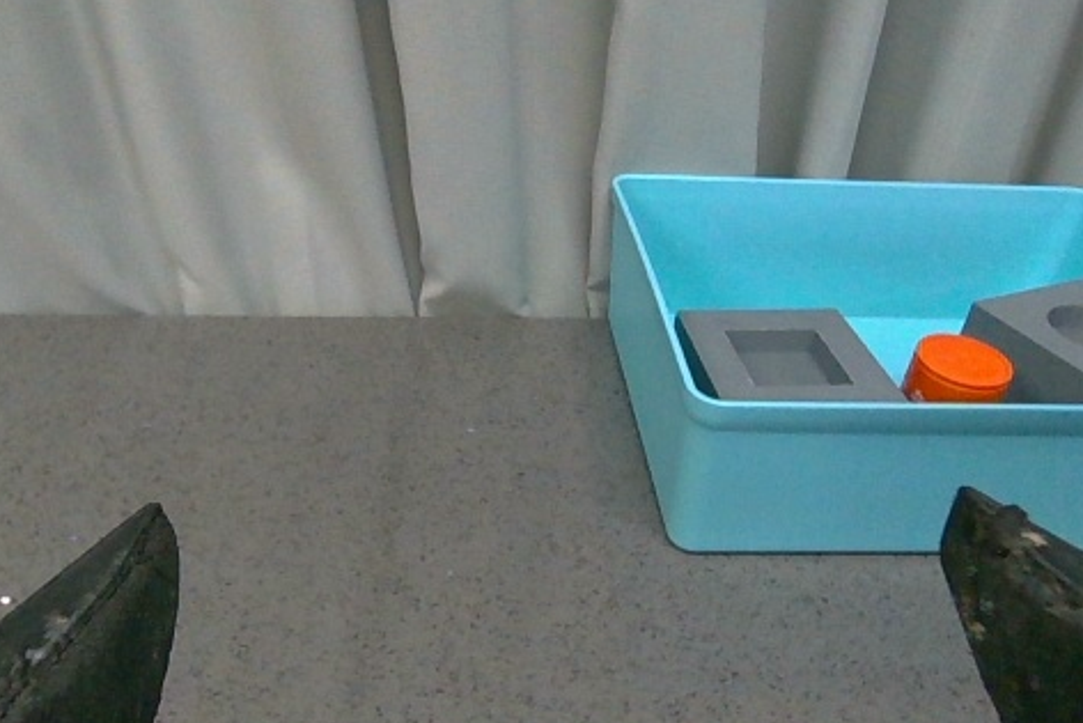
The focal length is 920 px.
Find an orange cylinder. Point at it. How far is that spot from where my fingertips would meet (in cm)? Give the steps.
Where the fingertips would meet: pixel (555, 525), depth ≈ 10.2 cm
Orange cylinder: pixel (955, 368), depth ≈ 47.4 cm
Forward = object depth − fingertip depth = 47.4 − 10.2 = 37.2 cm
Right of the fingertips ≈ 24.7 cm
Down from the fingertips ≈ -1.4 cm
Straight-line distance = √(forward² + right² + down²) = √(37.2² + 24.7² + (-1.4)²) = 44.7 cm
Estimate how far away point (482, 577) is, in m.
0.443
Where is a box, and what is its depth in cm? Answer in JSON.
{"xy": [751, 476], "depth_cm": 42.0}
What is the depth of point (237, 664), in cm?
39.8
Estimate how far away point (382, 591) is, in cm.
43.4
